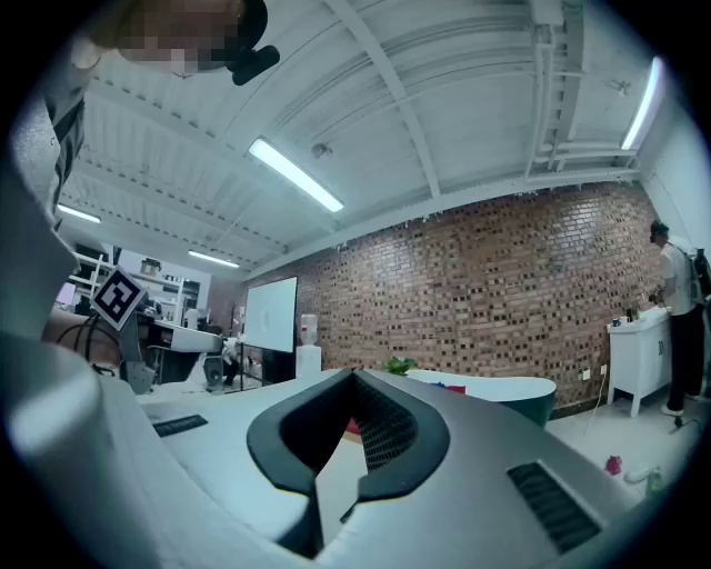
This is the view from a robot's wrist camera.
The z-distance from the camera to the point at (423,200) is 246.8 cm.
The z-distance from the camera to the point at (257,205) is 263.6 cm.
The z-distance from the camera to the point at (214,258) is 419.1 cm.
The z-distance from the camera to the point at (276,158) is 147.3 cm.
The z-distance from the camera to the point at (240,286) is 537.8 cm.
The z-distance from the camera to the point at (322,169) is 210.9 cm.
